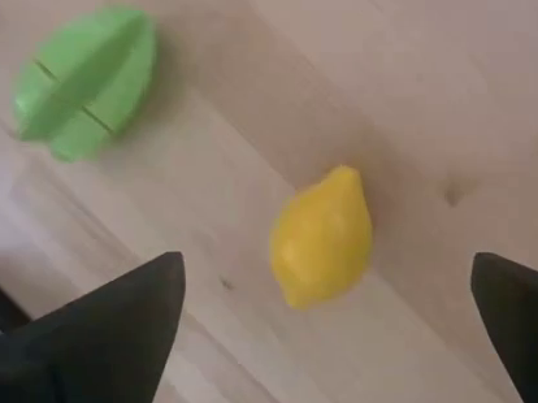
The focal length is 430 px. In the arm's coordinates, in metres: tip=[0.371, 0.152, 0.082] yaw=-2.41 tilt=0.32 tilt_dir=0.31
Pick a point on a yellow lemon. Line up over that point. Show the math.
Yellow lemon: pixel (321, 233)
Going straight down, the gripper lands at: (381, 200)
Gap right in the picture: about -0.018 m
Gap up in the picture: about -0.007 m
Picture right, in the arm's axes = (cos(yaw), sin(yaw)) = (cos(-2.41), sin(-2.41)) = (-0.744, -0.668)
Picture up, in the arm's axes = (-sin(yaw), cos(yaw)) = (0.668, -0.744)
Move = gap right * picture right + gap up * picture up = -0.018 * (-0.744, -0.668) + (-0.007) * (0.668, -0.744) = (0.009, 0.017) m
Target = tip + move = (0.371, 0.152) + (0.009, 0.017) = (0.380, 0.169) m
Length of the move = sqrt(0.009^2 + 0.017^2) = 0.019 m
Lined up already (within 0.02 m)? 0.019 < 0.02, so yes
